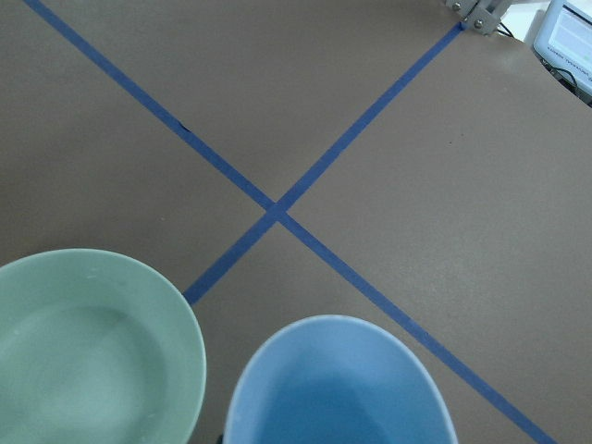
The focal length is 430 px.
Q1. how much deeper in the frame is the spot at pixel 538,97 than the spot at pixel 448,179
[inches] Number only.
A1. 4.0

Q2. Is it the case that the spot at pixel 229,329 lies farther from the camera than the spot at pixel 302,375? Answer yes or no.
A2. yes

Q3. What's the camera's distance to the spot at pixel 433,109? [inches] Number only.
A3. 16.5

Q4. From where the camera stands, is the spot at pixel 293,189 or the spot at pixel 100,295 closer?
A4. spot at pixel 100,295

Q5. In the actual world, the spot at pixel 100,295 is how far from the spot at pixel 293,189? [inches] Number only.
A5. 6.1

